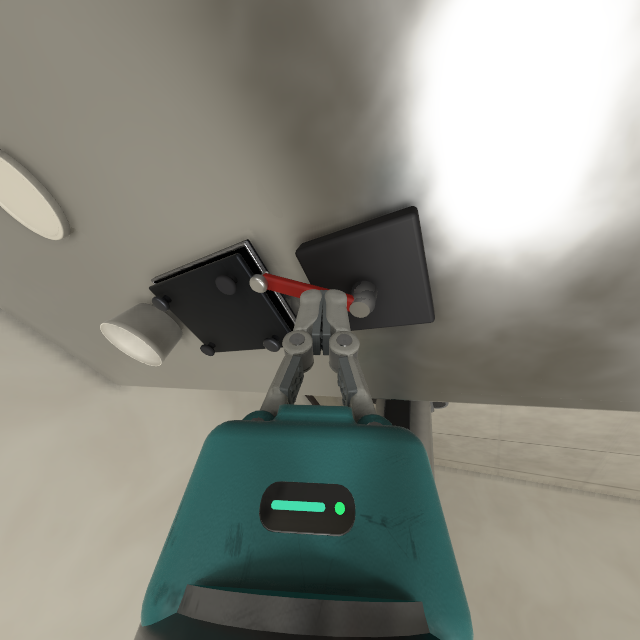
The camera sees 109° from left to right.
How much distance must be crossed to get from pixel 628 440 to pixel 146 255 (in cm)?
260.1

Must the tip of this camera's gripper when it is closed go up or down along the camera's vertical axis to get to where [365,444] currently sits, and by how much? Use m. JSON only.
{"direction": "down", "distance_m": 0.033}

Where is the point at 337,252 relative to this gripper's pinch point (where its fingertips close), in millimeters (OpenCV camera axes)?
(12, -50, 61)

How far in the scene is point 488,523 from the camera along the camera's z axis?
81.28 inches

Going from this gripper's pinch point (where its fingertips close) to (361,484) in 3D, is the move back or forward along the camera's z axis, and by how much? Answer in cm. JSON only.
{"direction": "back", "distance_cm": 7.2}

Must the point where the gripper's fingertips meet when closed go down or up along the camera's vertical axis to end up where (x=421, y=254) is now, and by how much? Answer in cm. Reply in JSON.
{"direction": "up", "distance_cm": 4.4}

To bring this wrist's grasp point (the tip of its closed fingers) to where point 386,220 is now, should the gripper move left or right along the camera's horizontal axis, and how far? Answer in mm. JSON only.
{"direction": "right", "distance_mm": 45}

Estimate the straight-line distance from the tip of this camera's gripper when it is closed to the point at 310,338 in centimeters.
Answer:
2.8

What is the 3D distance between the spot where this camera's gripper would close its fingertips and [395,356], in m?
0.183

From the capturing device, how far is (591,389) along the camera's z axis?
221 millimetres

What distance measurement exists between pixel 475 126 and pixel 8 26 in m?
0.328

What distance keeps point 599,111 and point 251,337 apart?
1.052ft

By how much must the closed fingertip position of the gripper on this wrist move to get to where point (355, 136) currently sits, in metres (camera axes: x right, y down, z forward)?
(0.021, -0.114, 0.025)

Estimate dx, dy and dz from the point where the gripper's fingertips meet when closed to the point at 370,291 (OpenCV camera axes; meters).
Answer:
(0.038, -0.019, 0.058)

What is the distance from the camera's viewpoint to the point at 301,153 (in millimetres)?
160

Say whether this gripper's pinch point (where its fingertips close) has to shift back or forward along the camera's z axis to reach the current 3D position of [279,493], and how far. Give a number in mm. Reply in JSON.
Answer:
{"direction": "back", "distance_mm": 74}

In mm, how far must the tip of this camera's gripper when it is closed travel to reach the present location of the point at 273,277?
82

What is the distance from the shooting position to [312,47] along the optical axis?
0.124 meters

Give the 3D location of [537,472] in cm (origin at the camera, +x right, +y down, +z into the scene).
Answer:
(194.7, 136.5, 201.0)

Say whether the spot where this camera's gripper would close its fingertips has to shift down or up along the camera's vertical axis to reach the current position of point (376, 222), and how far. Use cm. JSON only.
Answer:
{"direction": "up", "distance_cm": 6.6}
